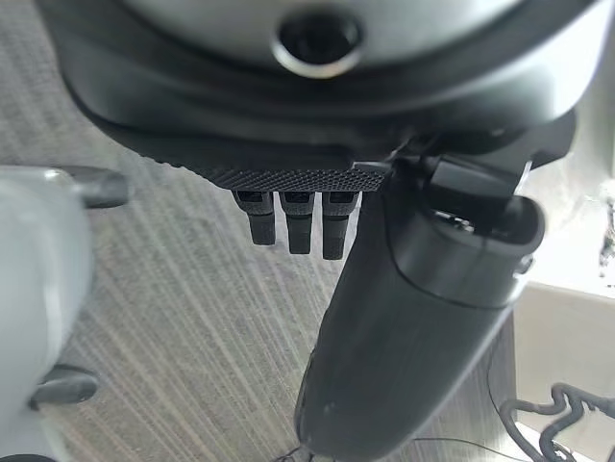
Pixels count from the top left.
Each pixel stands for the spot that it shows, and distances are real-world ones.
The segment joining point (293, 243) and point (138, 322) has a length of 0.49 m.
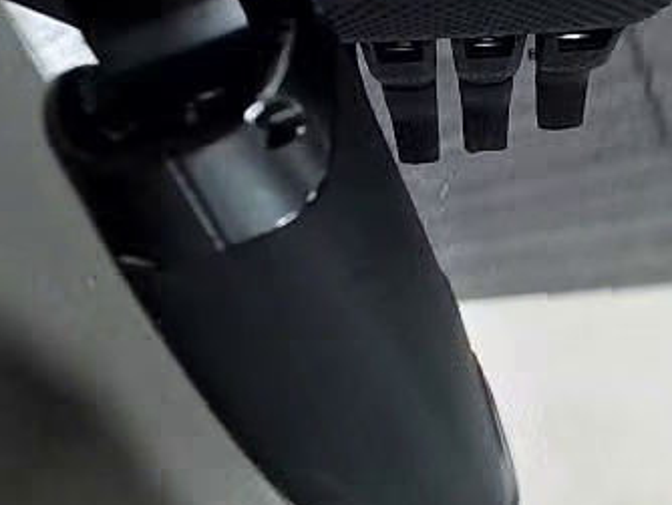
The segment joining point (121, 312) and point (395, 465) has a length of 0.15 m.
